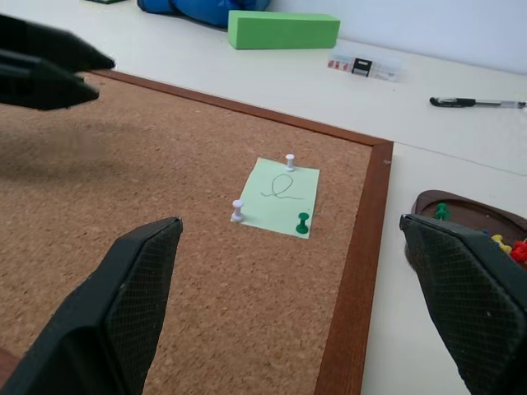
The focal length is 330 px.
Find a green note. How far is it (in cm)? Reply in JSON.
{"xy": [277, 193], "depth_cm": 22.7}
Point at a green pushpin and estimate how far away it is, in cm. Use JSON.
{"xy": [302, 228], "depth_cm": 20.3}
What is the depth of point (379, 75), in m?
0.48
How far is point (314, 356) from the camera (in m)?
0.14
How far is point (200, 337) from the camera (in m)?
0.14
